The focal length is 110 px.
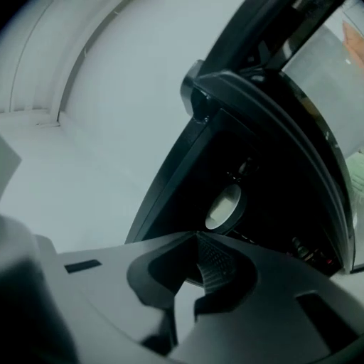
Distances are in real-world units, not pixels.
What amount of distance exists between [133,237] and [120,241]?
46.5 cm

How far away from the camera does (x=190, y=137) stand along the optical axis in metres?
0.118

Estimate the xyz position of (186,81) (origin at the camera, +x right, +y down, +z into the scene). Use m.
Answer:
(0.001, -0.080, 0.068)

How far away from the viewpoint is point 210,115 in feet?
0.338

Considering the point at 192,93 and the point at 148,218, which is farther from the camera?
the point at 148,218

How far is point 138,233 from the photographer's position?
20.3 cm

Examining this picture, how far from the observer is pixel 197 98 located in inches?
3.63

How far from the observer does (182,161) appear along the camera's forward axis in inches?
5.15

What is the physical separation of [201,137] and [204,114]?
26 mm

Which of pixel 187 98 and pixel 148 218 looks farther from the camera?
pixel 148 218

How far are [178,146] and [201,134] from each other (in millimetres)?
32

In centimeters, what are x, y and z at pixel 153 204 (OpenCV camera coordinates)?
(-4.4, 3.4, 16.5)

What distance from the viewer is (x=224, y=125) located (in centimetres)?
10.2

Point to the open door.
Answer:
[327,107]

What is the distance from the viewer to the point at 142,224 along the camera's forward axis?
18.9 cm

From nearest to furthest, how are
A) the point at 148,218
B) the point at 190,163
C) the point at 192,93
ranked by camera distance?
the point at 192,93 → the point at 190,163 → the point at 148,218

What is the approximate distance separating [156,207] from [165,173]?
0.061 m

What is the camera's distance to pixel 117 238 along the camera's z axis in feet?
1.778
